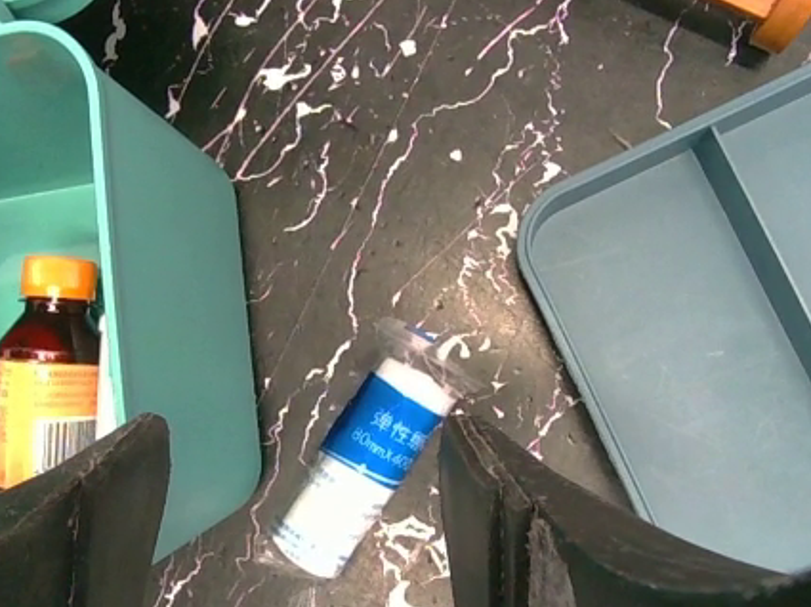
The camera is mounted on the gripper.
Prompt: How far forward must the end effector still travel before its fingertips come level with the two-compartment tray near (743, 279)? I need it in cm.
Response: About 10.7 centimeters

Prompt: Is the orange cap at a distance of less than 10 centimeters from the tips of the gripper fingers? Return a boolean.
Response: False

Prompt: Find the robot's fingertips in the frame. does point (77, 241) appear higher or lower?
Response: Higher

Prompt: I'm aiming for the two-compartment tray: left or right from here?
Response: Right

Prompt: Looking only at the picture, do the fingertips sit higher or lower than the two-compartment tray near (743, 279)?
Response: Lower

